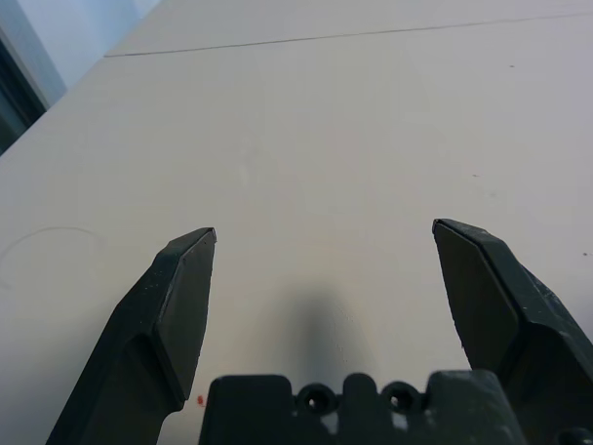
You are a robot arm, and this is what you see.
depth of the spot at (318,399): 6.3 centimeters.
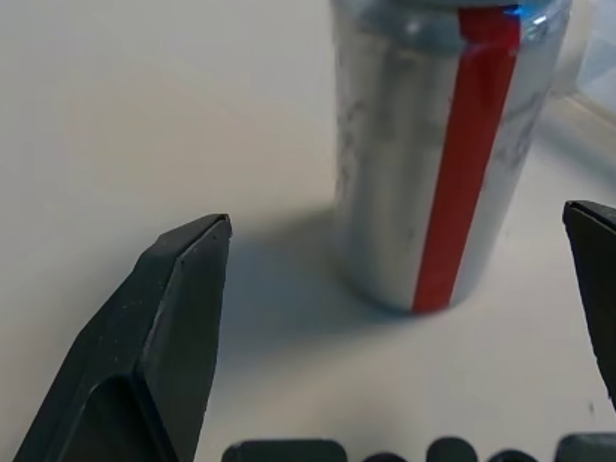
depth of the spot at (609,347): 10.2 centimeters.
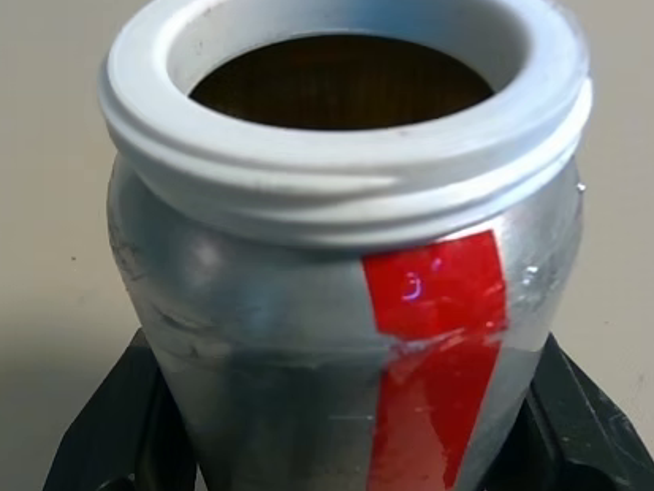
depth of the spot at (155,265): 6.3 centimeters.
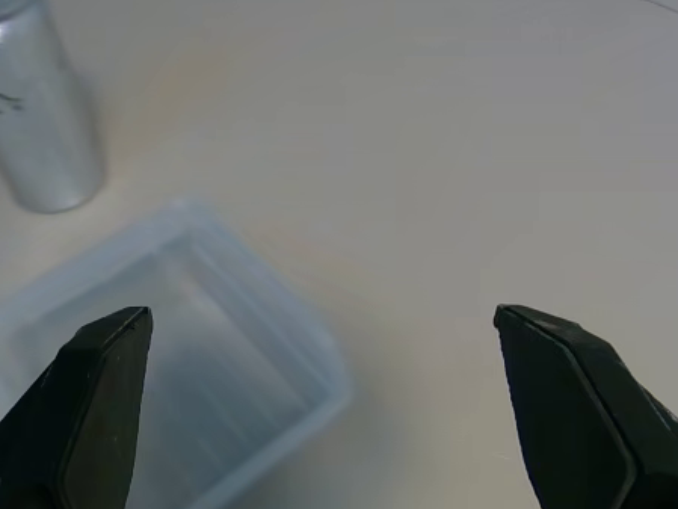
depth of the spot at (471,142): 35.8 centimeters.
